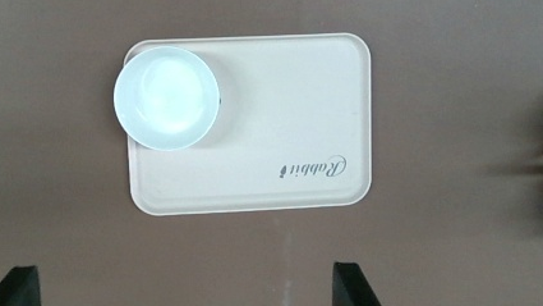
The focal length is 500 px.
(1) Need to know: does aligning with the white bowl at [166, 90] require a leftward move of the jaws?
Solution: yes
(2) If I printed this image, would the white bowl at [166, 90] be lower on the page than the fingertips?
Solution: no
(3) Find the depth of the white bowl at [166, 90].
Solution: 60.0 cm
